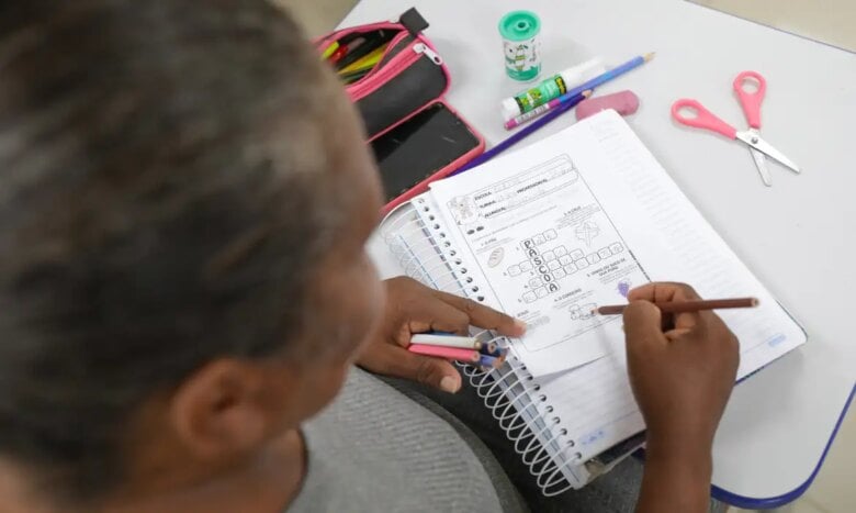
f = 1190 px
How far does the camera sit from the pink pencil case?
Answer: 105.6 cm
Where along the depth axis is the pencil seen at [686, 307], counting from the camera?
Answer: 87.3 cm
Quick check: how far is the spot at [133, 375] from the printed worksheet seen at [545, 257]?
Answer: 44.6 cm
